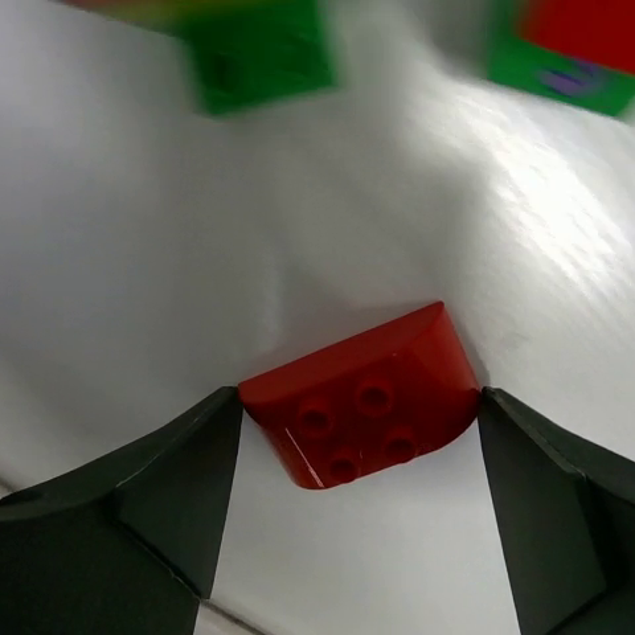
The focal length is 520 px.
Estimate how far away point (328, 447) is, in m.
0.139
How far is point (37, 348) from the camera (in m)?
0.144
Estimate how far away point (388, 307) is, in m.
0.140
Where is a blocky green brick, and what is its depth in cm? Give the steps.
Pixel: (258, 53)
Edges: (195, 68), (323, 34)
Size in the image = √((323 − 195)² + (68 − 34)²) = 132 px
True size ≈ 2.8 cm
Distance from the camera = focal length × true size ÷ size in the image = 520 × 2.8 ÷ 132 = 11.0 cm
